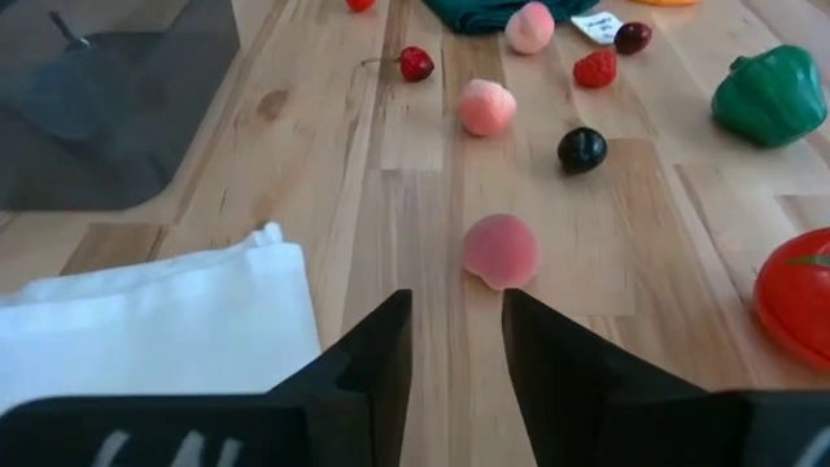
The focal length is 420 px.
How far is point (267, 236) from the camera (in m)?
0.17
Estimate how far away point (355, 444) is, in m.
0.05
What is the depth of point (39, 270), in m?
0.19
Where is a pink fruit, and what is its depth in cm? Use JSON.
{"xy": [501, 249], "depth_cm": 17.4}
